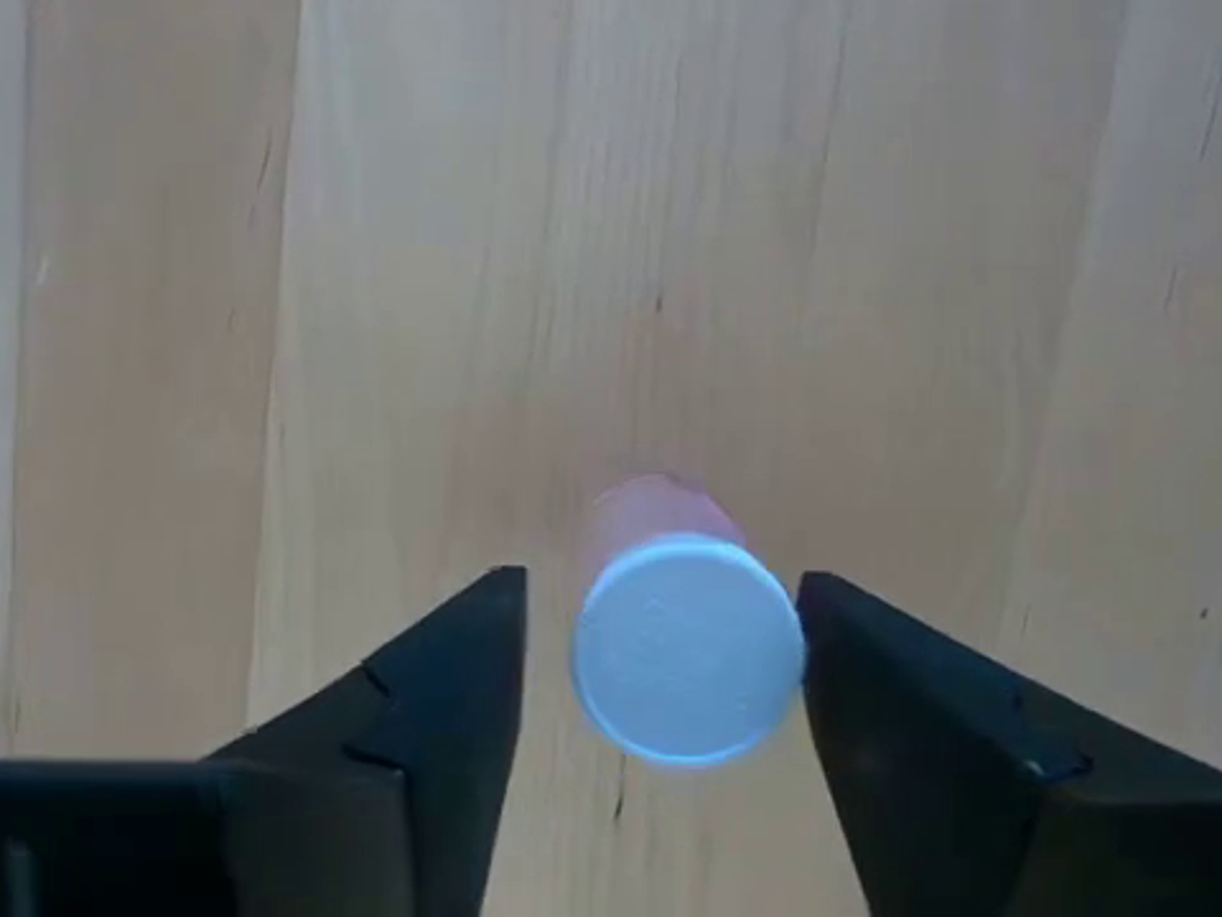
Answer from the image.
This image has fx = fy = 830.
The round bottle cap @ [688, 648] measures 2.7 cm across.
